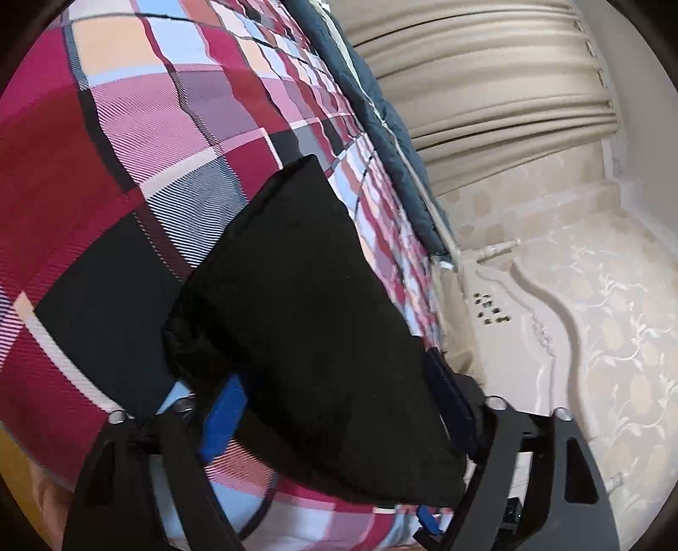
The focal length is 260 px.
Going straight from the blue quilt located at [367, 107] to the spot at [166, 97] covers thirty inches.
The distance from the camera to the blue quilt located at [367, 107] is twenty-six inches.
In this image, the depth of the spot at [166, 97] is roughly three inches.
